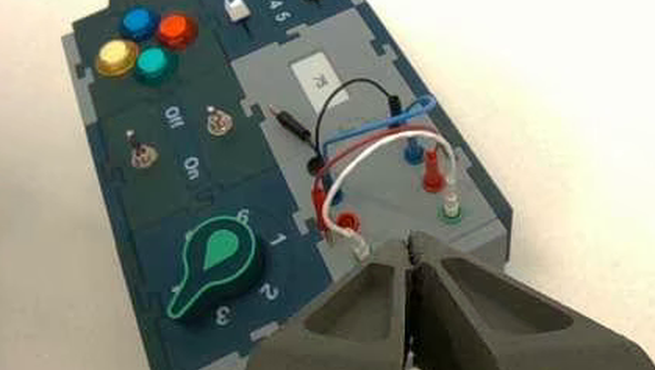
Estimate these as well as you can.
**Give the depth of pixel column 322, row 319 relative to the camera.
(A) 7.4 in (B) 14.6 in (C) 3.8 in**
(C)

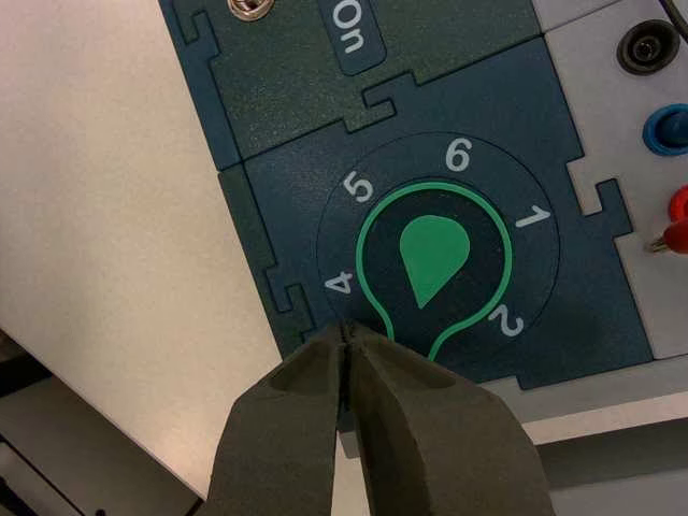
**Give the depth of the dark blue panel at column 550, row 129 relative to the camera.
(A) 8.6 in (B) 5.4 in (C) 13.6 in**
(B)

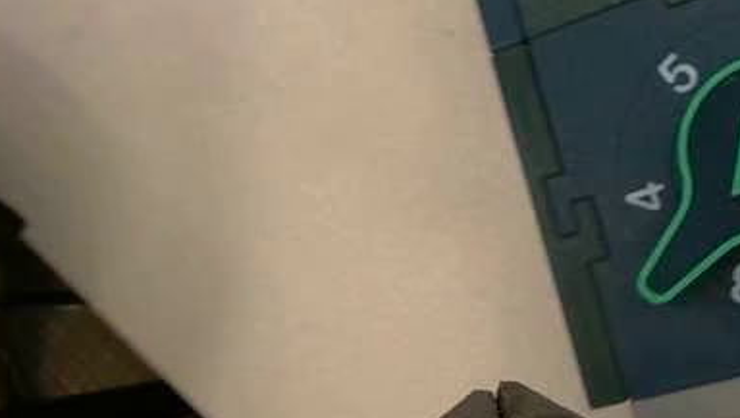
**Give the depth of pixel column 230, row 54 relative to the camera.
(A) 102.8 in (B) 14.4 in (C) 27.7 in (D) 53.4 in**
(B)

